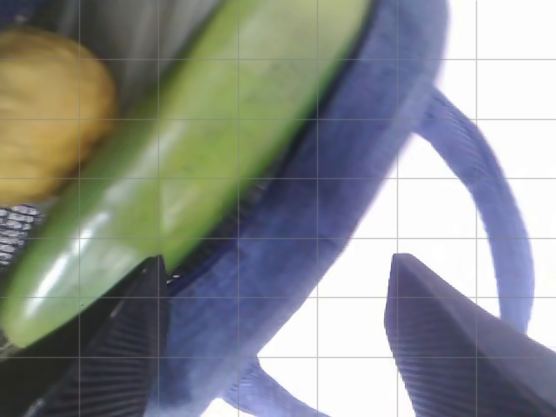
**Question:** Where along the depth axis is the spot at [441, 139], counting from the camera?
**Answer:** about 0.207 m

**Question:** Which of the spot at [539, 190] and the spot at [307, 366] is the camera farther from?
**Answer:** the spot at [307, 366]

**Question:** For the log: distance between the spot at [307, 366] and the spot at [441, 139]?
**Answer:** about 0.138 m

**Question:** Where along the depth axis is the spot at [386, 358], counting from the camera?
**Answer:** about 0.214 m

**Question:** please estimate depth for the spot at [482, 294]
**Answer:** about 0.197 m

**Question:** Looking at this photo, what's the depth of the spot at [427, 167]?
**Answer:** about 0.209 m

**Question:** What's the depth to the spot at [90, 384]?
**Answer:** about 0.073 m

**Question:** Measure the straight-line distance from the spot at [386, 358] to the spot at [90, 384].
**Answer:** about 0.172 m

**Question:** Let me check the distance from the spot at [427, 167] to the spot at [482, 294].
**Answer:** about 0.064 m

